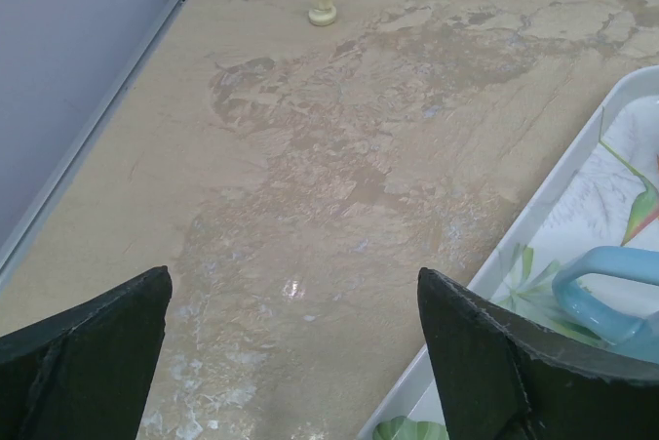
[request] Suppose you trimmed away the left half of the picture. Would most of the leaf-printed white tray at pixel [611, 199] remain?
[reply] yes
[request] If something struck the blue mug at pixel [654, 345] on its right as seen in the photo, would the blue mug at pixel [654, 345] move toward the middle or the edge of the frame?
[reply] the middle
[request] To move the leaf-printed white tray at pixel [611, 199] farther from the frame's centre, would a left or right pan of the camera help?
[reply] left
